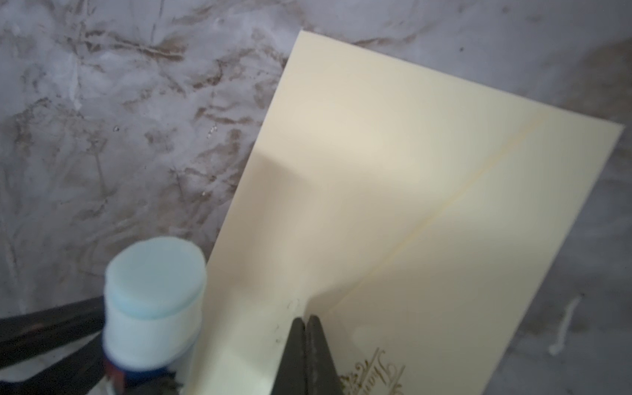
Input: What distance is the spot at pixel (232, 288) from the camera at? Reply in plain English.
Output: The spot at pixel (232, 288) has a depth from the camera of 0.111 meters.
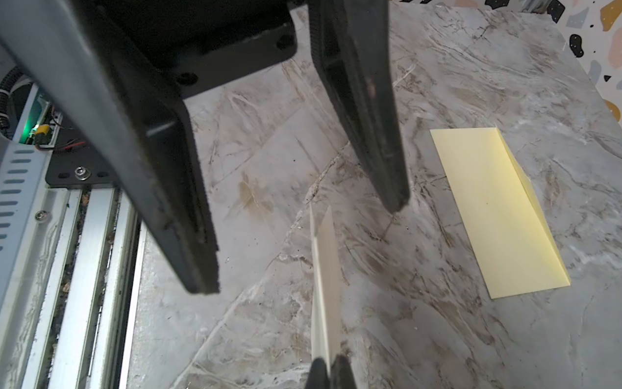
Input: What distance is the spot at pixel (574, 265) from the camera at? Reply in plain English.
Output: The spot at pixel (574, 265) has a depth from the camera of 0.390 meters.
